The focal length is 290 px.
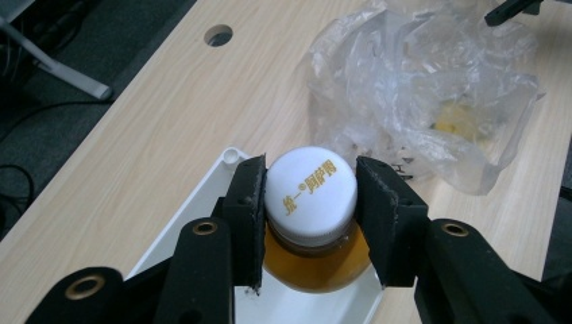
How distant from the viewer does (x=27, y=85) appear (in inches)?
56.94

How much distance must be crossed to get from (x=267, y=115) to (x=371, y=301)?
26.7 cm

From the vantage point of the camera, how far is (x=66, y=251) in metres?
0.375

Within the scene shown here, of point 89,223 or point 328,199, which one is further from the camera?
point 89,223

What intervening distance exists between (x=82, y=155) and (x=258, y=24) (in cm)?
34.1

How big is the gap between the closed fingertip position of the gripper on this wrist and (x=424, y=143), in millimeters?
208

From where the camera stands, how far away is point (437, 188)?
35.2 centimetres

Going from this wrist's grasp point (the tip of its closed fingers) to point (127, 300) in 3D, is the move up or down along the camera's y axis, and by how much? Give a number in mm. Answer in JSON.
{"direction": "down", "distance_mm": 22}

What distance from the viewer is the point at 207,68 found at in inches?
18.33

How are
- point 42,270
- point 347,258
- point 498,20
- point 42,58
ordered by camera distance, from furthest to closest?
point 42,58 → point 42,270 → point 498,20 → point 347,258

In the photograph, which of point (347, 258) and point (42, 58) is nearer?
point (347, 258)

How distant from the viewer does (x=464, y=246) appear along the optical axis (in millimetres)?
63

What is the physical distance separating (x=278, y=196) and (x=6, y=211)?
1.598 m

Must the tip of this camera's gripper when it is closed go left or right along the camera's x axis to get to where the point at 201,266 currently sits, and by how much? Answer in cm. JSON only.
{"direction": "left", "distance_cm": 2.6}

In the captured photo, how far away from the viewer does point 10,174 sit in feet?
4.130

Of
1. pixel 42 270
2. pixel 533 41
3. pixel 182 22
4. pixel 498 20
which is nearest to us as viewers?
pixel 498 20

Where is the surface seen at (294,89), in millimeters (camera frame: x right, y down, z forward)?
(13, -106, 430)

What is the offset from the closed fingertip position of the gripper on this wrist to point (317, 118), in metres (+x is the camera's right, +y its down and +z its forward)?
(0.033, -0.067, 0.280)

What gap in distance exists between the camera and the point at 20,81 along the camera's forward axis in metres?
1.460

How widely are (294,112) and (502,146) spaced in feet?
0.857

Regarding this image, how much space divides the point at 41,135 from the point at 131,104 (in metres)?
1.231

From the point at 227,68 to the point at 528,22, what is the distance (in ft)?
1.488

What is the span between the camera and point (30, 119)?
1365mm

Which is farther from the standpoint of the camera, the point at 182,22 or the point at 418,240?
the point at 182,22

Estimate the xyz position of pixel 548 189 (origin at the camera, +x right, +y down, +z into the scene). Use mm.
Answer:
(304, 32, 337)

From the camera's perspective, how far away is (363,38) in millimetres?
325

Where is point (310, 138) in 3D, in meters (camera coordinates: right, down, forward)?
(0.033, -0.032, 0.397)
